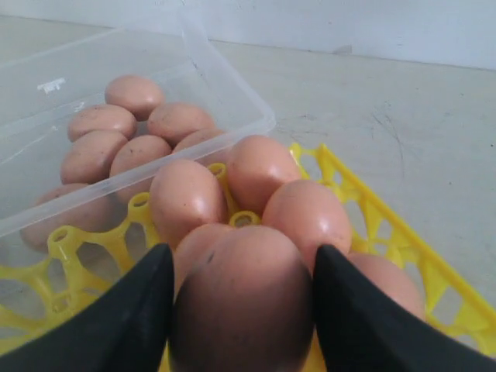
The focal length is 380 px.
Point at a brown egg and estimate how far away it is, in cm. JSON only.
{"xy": [242, 314], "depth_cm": 9.4}
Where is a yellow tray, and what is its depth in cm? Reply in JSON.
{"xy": [474, 321], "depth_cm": 16.1}
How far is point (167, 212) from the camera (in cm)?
19.9
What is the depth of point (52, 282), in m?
0.23
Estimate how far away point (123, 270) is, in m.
0.23
